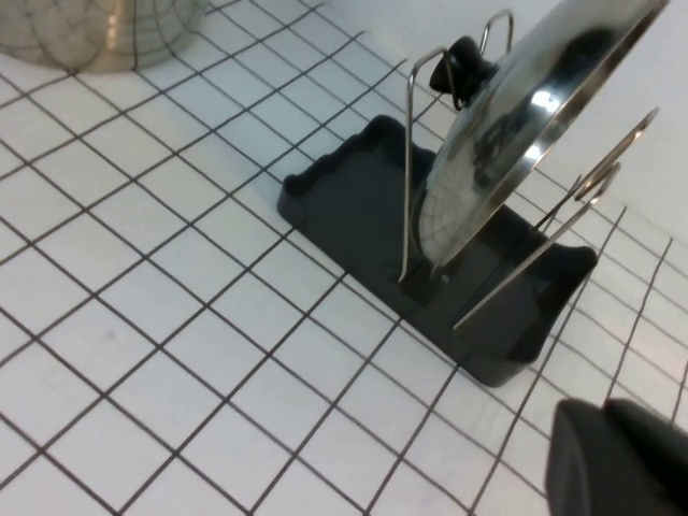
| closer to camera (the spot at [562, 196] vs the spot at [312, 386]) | The spot at [312, 386] |
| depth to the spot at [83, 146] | 0.434m |
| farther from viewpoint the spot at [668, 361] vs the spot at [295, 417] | The spot at [668, 361] |
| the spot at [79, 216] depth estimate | 0.403m |
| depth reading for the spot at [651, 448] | 0.096m |
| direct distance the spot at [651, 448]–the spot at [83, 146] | 0.415m |
